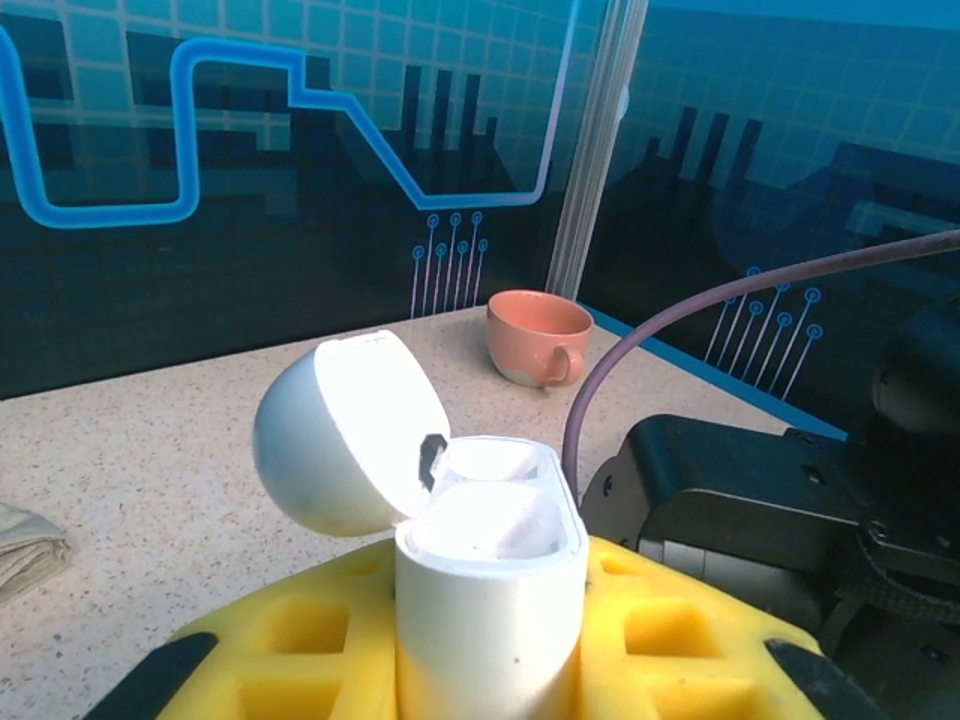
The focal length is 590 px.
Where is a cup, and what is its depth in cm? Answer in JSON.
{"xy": [531, 360], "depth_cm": 60.6}
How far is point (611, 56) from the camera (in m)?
0.771
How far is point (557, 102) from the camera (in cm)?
77.6
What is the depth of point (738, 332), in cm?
75.3
